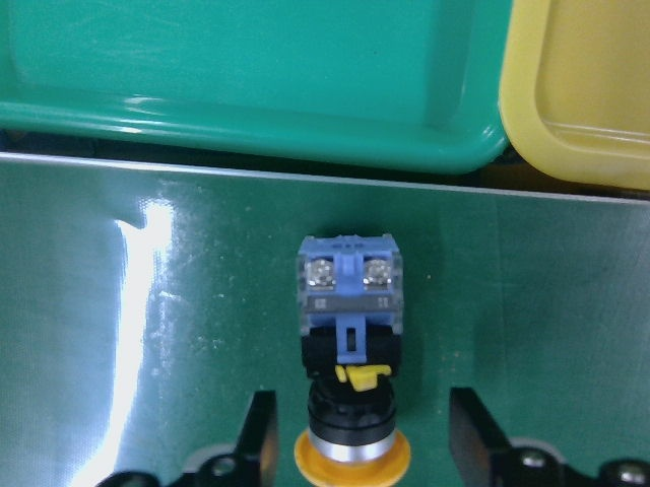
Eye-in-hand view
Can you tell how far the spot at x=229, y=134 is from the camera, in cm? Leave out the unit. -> 19.9
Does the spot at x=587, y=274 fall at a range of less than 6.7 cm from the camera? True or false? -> False
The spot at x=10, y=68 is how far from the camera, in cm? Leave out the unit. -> 21.7
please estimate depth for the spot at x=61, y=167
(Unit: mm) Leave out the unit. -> 159
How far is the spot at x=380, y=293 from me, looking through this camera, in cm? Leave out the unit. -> 14.1
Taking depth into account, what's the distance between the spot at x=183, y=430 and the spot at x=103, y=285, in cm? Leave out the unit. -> 6.1
